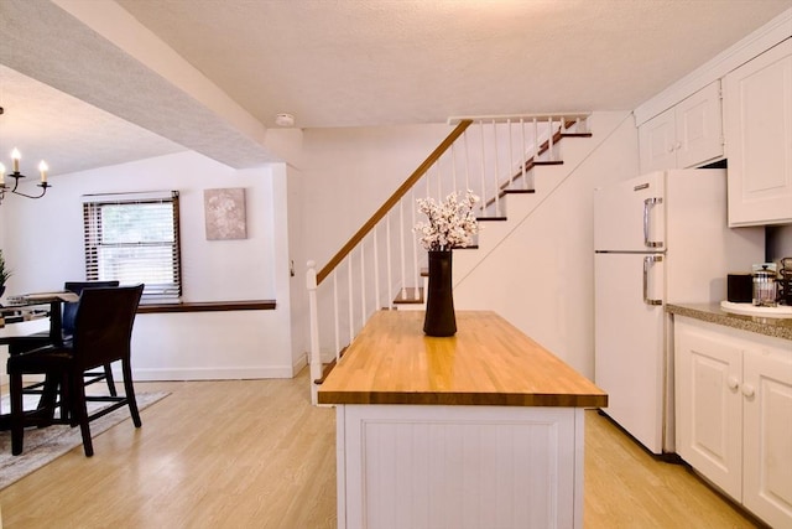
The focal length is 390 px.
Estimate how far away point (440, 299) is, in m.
1.590
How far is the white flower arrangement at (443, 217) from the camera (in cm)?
151.3
